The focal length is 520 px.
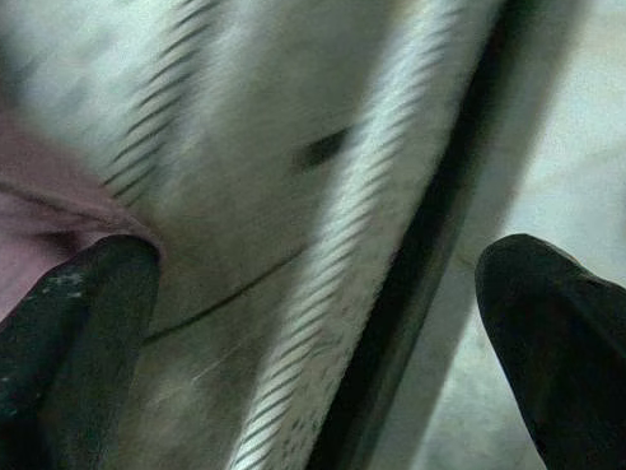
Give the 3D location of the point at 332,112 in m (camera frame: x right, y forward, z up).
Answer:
(0.006, 0.149, 0.035)

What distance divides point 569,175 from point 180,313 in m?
0.497

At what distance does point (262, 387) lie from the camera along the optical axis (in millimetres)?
150

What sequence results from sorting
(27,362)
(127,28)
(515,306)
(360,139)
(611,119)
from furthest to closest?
(611,119) → (360,139) → (127,28) → (515,306) → (27,362)

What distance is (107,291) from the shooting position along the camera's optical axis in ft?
0.239

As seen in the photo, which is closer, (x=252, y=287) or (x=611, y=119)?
(x=252, y=287)

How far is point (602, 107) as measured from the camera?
52.1cm

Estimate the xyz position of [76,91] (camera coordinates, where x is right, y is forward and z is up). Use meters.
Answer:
(-0.053, 0.113, 0.032)

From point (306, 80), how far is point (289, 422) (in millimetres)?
110

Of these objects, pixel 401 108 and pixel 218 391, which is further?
pixel 401 108

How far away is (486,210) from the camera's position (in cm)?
53.0

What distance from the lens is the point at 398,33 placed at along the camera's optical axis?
0.166 m

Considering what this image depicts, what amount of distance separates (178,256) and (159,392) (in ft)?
0.108

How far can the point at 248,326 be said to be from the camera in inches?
5.45

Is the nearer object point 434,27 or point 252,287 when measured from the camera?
point 252,287

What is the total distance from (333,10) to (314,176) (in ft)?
0.146

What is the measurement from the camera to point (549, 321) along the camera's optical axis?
7.6cm

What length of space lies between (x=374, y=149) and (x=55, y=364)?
129 mm

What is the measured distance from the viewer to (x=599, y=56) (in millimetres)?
531

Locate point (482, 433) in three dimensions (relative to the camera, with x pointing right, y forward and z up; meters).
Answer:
(0.162, 0.500, -0.190)

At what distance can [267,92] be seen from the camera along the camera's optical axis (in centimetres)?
12.4

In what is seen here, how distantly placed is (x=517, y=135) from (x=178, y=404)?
49.6 centimetres

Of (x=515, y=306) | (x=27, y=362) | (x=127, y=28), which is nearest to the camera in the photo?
(x=27, y=362)
